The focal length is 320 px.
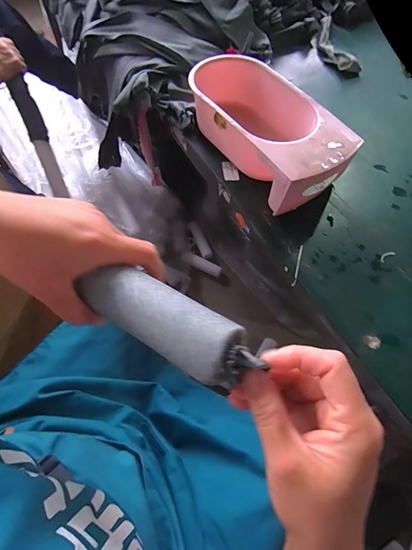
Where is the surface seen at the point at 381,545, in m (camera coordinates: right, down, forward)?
(0.472, 0.727, 0.870)

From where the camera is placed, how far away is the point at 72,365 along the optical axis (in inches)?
20.50

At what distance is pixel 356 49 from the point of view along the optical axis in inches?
29.02

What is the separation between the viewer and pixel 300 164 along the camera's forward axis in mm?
441

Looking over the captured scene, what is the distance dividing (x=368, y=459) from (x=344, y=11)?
98.9cm

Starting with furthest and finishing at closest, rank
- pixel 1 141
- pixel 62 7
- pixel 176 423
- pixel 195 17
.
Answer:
1. pixel 1 141
2. pixel 62 7
3. pixel 195 17
4. pixel 176 423

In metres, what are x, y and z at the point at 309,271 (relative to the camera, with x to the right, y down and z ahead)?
(0.148, -0.005, 0.464)

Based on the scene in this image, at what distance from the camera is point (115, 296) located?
22.8 centimetres

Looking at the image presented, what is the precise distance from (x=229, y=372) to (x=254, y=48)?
728 millimetres

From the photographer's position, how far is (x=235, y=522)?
396 millimetres

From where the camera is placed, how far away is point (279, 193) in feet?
1.504

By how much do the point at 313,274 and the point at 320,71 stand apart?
0.516 metres

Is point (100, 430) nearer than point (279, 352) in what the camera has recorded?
No

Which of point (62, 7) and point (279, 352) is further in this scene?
point (62, 7)

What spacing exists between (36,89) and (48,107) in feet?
0.222

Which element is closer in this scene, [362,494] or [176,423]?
[362,494]

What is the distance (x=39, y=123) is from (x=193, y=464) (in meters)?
0.897

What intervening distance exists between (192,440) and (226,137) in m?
0.471

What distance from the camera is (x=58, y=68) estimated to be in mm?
1007

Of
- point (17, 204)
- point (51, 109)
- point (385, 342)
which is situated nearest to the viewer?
point (17, 204)

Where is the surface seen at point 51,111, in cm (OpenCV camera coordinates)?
(-59.8, -63.0, 124.9)

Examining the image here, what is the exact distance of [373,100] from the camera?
2.159 feet

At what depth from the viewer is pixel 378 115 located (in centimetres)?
63.8
